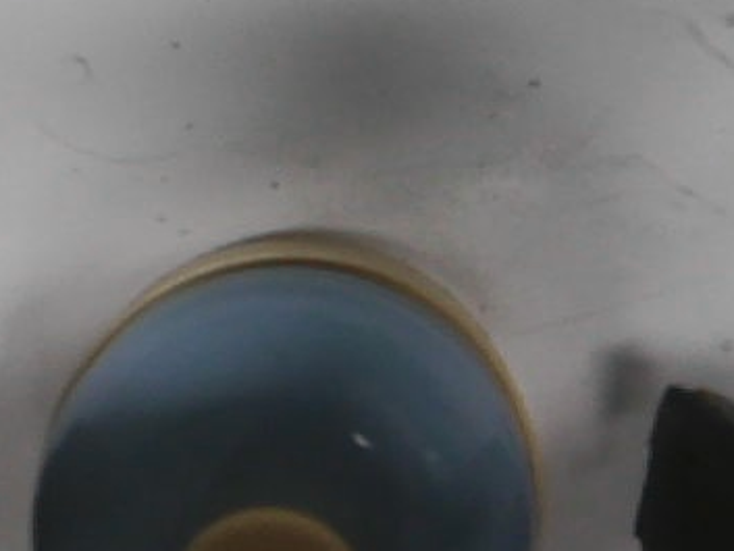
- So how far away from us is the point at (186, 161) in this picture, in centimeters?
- about 14.1 cm
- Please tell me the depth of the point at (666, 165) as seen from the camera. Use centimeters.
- about 14.2 cm
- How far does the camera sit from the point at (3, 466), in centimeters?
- about 14.3 cm
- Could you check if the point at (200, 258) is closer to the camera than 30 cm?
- yes
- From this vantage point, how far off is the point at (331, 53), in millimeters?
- about 140 mm
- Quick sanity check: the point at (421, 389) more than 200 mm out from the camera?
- no
